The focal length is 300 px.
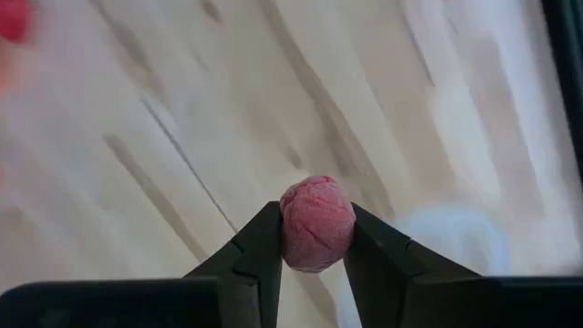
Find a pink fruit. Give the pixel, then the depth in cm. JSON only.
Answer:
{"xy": [317, 223], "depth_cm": 8.7}

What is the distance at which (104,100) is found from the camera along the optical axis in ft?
0.778

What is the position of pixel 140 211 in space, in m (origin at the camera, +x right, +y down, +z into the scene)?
(-0.133, 0.042, 0.263)

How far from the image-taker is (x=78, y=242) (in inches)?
10.22

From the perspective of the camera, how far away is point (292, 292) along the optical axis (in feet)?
1.026

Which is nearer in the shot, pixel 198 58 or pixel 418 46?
pixel 198 58

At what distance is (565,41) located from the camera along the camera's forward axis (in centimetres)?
29.2

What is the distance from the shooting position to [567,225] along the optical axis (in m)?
0.362

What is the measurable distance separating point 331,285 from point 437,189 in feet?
0.498

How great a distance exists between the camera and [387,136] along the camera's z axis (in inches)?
11.41

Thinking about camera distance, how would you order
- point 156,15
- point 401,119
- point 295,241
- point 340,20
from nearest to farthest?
point 295,241 < point 156,15 < point 340,20 < point 401,119

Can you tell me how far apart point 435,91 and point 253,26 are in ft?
0.590

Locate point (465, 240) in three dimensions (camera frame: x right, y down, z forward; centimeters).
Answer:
(19.7, 8.7, 33.8)

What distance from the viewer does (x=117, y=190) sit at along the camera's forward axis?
0.838ft

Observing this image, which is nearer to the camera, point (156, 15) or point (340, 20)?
point (156, 15)

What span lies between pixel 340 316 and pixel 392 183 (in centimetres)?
16.0

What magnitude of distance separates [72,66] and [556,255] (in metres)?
0.552

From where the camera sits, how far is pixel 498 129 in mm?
311
